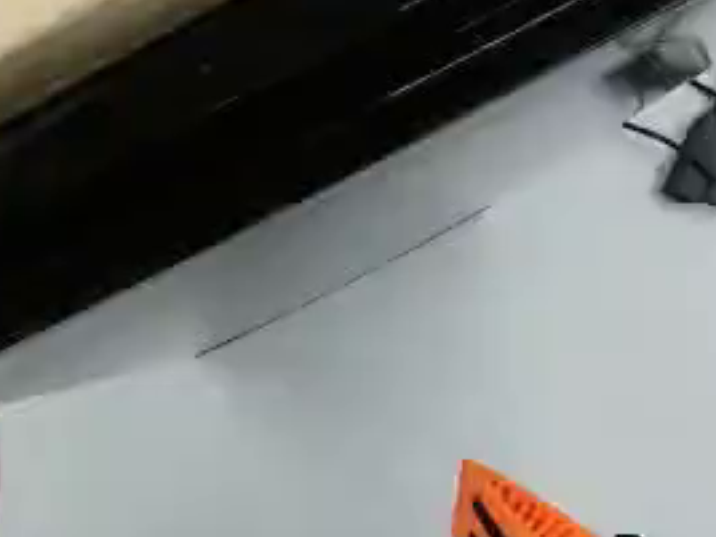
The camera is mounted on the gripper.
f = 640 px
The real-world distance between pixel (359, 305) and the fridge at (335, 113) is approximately 77.7 cm.
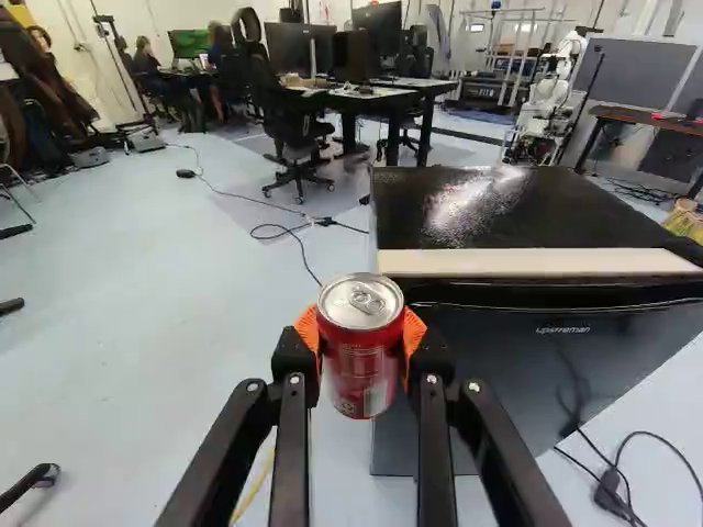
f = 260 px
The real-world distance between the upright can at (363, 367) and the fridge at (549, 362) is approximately 36.9 cm.
